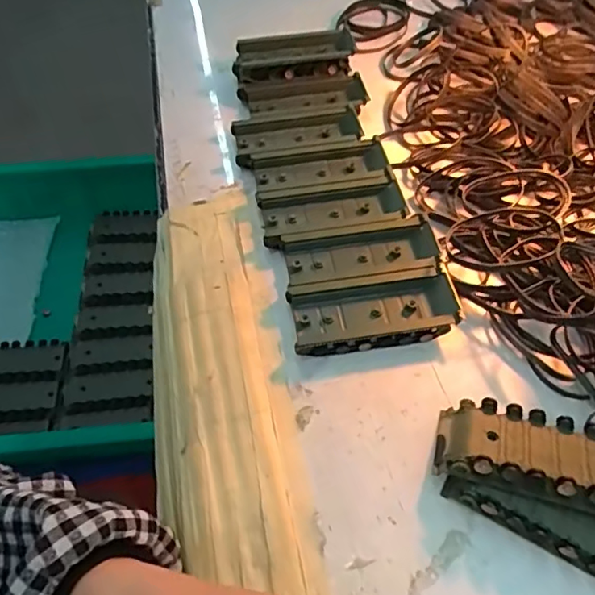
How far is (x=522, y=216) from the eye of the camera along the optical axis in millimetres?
357

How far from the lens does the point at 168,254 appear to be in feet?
1.265

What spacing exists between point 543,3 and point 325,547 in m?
0.543

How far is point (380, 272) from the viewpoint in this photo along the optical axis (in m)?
0.348

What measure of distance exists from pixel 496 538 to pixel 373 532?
59mm

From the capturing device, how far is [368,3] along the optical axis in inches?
21.57

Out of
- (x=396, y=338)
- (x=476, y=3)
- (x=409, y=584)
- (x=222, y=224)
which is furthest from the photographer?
(x=476, y=3)

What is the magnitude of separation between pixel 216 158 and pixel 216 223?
7.1 cm

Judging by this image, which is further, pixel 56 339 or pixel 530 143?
pixel 56 339

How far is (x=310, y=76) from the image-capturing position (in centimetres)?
47.0

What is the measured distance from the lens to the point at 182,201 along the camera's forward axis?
1.352ft

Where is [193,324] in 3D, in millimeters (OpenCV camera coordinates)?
(-63, 17, 338)

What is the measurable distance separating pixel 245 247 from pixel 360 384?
12.8 cm

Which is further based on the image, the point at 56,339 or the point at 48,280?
the point at 48,280

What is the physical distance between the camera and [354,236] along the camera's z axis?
37.2cm

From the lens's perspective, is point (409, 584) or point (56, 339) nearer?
point (409, 584)

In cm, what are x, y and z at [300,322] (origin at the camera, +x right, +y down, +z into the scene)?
(0.2, 1.5, 33.3)

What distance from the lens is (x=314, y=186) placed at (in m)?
0.401

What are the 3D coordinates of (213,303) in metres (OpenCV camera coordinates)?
(-0.052, 0.004, 0.345)

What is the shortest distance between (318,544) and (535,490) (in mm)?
106

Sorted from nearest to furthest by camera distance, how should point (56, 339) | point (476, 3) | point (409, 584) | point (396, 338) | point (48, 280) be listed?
point (409, 584) < point (396, 338) < point (476, 3) < point (56, 339) < point (48, 280)

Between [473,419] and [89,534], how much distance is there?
0.188 m

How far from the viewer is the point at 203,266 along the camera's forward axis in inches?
14.43
